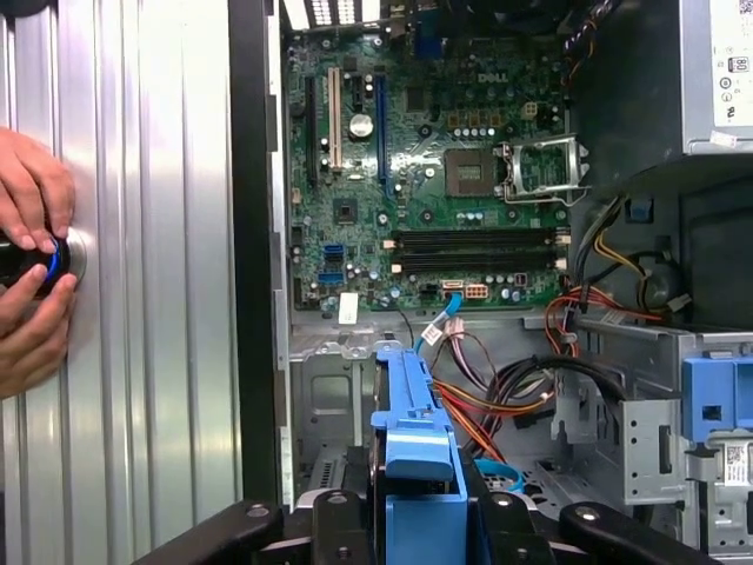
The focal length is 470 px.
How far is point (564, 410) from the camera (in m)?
0.370
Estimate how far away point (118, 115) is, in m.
0.422
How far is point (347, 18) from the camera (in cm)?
38.4
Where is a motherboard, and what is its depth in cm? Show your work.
Pixel: (404, 220)
Edges: (425, 45), (430, 309)
Span in the image = √((430 − 425)² + (309 − 45)²) = 264 px
Real span ≈ 22.9 cm
Depth = focal length × real span / span in the image = 470 × 22.9 / 264 = 40.8 cm
